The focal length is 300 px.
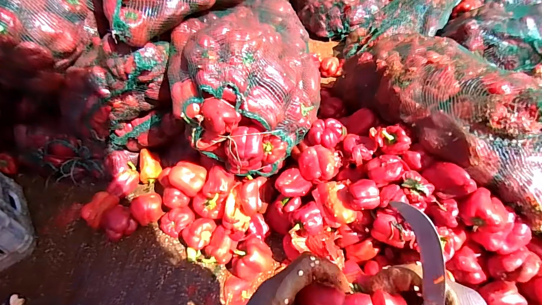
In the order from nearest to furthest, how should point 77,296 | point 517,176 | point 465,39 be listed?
point 517,176, point 77,296, point 465,39

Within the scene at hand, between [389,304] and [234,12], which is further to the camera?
[234,12]

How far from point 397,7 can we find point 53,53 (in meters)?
1.498

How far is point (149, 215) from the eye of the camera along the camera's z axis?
2.911ft

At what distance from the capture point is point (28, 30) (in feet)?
2.454

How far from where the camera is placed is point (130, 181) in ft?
3.268

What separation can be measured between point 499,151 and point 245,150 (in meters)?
0.545

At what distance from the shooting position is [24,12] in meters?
0.739

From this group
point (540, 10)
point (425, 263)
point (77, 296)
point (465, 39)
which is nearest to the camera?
point (425, 263)

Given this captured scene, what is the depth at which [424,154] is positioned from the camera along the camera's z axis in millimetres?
707

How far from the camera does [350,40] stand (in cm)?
154.5

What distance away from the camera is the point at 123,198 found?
971 mm

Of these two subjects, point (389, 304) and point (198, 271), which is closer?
point (389, 304)

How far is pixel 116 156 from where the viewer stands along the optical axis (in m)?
1.029

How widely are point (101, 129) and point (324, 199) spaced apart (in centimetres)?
74.0

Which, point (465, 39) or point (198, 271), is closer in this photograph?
point (198, 271)

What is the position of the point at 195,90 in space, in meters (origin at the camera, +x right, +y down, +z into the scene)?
(-0.178, -0.146, 0.693)

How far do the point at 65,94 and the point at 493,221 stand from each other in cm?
116.3

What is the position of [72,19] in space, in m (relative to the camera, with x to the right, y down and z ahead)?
(-0.549, -0.368, 0.819)

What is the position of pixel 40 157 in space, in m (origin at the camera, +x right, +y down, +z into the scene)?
(-0.774, 0.016, 0.992)

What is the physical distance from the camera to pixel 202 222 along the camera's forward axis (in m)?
0.847

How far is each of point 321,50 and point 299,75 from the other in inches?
38.44

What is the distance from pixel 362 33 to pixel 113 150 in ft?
4.043
